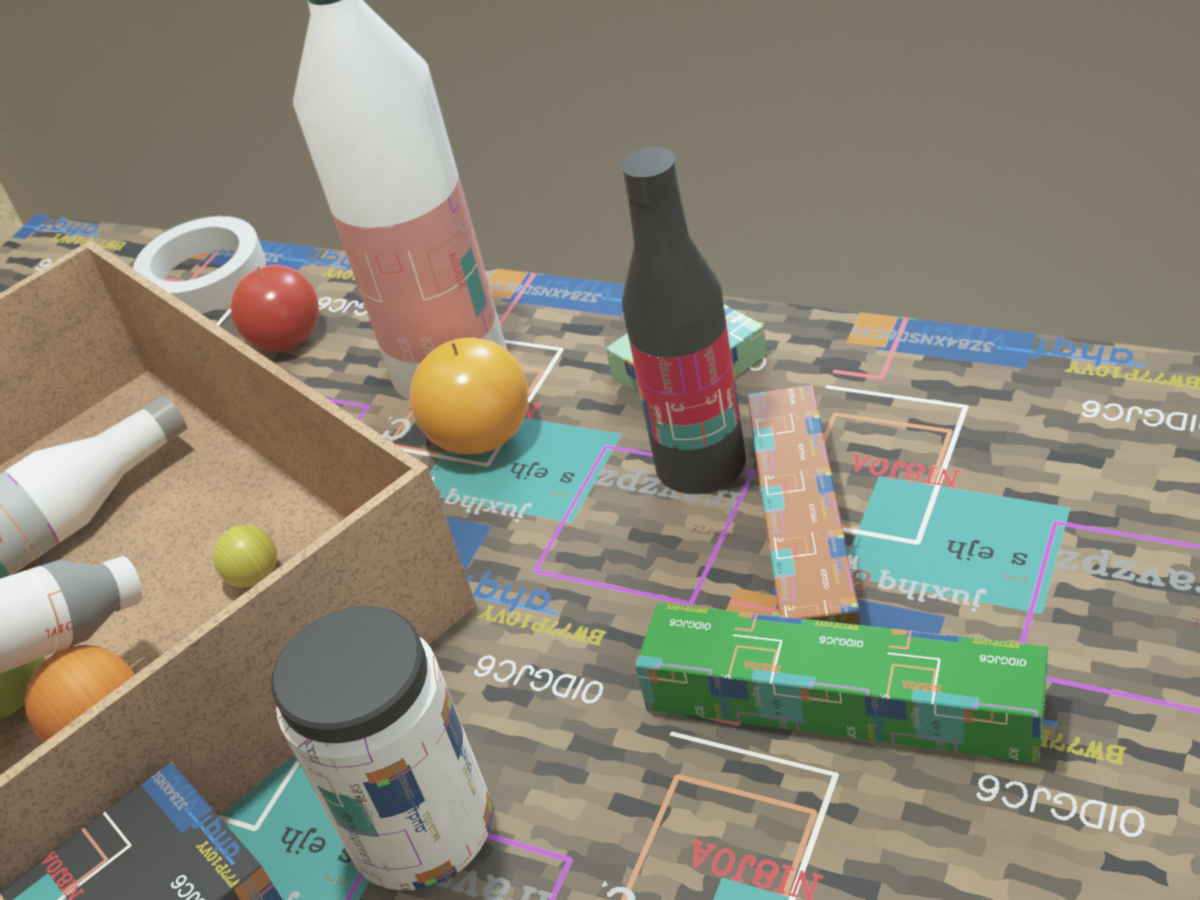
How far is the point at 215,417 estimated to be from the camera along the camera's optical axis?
107.5 cm

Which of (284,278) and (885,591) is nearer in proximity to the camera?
(885,591)

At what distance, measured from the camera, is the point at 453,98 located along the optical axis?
3226 millimetres

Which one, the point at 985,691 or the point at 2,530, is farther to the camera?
the point at 2,530

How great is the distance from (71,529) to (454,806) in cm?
40.2

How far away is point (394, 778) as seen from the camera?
697 mm

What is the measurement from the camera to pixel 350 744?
2.232 feet

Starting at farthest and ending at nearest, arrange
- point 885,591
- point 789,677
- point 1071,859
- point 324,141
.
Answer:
point 324,141 → point 885,591 → point 789,677 → point 1071,859

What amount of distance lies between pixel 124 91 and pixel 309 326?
8.864ft

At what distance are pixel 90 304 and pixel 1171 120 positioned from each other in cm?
221.3

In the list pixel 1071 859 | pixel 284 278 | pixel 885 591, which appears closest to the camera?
pixel 1071 859

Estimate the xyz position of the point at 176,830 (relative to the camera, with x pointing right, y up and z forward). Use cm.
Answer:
(-21.3, -19.2, 74.0)

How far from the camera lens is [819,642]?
787mm

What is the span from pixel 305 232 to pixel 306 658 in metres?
2.336

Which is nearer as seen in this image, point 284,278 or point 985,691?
point 985,691

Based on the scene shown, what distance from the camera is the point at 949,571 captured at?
0.860 metres

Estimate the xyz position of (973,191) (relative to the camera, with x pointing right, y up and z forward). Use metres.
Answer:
(0.673, 0.466, 2.644)

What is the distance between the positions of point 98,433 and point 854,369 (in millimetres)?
556

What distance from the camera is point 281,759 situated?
2.754ft

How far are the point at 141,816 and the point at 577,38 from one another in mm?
2818

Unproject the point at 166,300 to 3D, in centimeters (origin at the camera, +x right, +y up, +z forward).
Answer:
(-29.3, 10.1, 99.2)

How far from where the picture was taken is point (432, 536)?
851 mm

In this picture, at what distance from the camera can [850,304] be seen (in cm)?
247.2
